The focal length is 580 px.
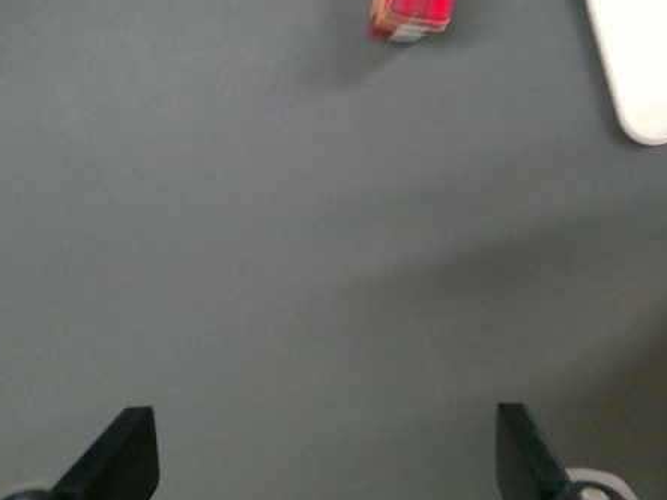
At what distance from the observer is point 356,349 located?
0.52 m

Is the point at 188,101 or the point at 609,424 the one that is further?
the point at 609,424

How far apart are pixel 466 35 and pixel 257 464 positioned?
1.361 feet

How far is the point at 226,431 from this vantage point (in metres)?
0.53

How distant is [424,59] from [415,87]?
0.02 meters

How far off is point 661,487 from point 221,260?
47.2 centimetres

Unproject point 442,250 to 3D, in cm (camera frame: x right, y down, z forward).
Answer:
(9.3, 0.0, 49.5)

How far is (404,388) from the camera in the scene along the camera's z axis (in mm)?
525

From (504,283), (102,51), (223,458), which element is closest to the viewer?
(102,51)

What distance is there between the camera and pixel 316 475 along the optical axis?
0.54 m

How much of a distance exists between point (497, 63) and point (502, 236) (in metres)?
0.14

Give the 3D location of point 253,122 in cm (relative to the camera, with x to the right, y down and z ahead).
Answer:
(-6.4, -10.3, 46.8)

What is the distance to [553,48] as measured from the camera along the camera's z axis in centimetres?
45.6

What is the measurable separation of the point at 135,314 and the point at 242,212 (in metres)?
0.13

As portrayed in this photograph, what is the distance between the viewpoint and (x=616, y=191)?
485 mm

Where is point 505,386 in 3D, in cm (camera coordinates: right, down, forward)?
(15.6, 12.4, 52.6)

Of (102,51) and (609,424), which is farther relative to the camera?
(609,424)

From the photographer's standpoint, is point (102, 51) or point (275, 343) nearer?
point (102, 51)

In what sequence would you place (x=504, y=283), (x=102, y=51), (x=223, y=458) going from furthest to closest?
1. (x=223, y=458)
2. (x=504, y=283)
3. (x=102, y=51)

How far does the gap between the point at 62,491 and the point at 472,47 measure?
431 mm

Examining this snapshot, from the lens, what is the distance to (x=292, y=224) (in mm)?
488

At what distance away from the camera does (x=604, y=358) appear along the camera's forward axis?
0.52m

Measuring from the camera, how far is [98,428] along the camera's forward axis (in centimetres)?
52.9
